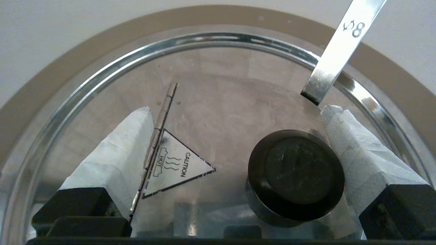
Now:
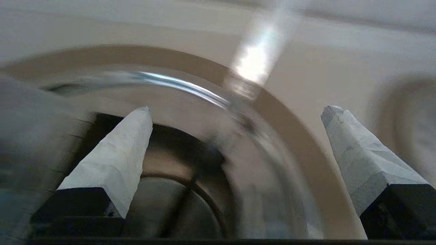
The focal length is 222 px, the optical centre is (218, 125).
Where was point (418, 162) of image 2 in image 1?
out of view
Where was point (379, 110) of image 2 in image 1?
out of view
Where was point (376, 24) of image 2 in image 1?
out of view
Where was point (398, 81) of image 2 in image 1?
out of view
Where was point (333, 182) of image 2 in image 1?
out of view
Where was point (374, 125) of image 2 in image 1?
out of view
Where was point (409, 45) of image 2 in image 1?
out of view
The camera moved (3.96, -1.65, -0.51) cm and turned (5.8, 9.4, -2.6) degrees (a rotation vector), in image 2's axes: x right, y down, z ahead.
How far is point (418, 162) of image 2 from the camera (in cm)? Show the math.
Same point in image 1: out of view, so can't triangulate
Depth ~ 18.9 cm
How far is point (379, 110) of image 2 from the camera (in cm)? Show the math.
Same point in image 1: out of view, so can't triangulate
Depth ~ 22.6 cm
